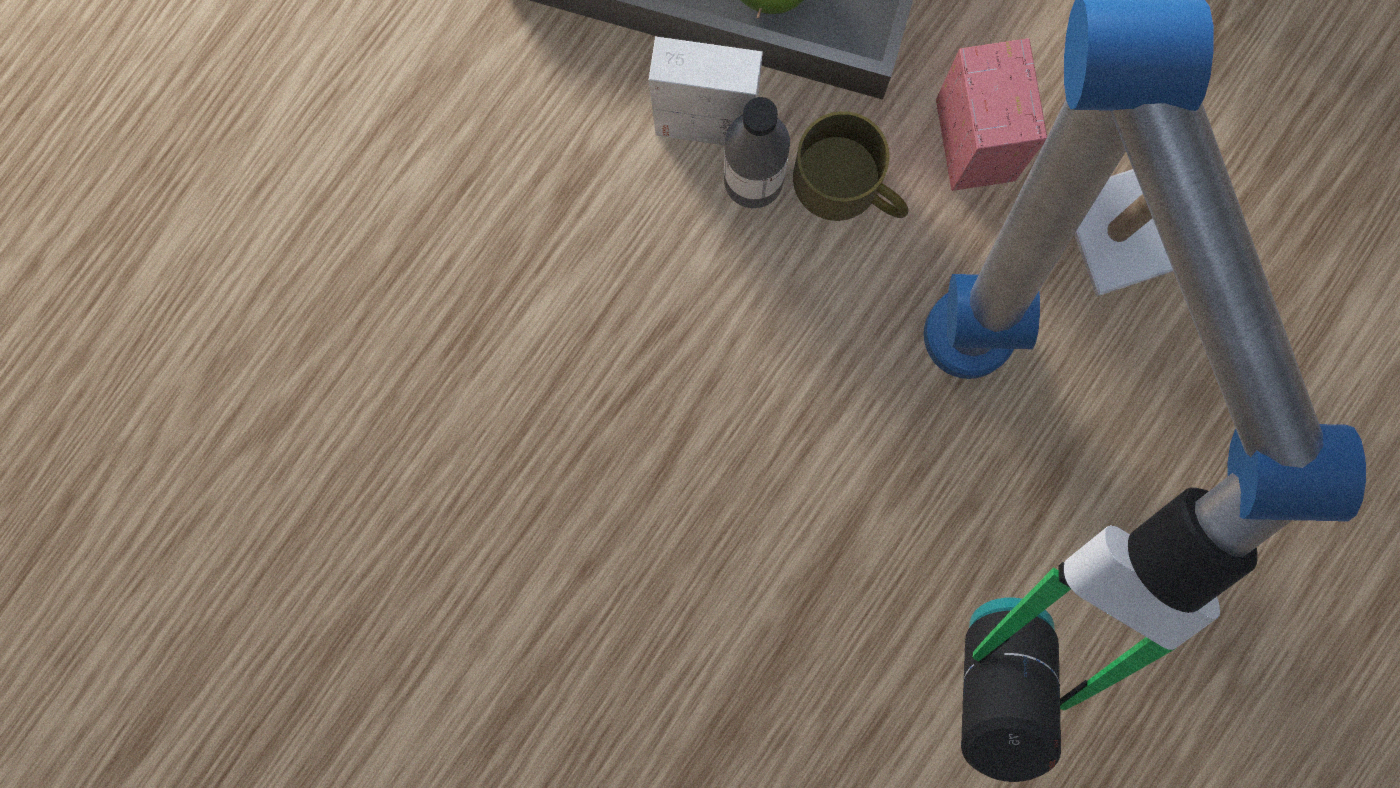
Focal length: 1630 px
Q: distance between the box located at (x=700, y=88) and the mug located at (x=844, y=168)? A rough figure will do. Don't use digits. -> Twenty-three centimetres.
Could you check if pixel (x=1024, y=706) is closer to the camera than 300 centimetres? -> Yes.
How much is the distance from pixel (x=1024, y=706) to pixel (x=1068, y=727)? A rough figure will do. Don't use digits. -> Thirty-five centimetres.
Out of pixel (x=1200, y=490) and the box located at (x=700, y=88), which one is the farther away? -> The box located at (x=700, y=88).
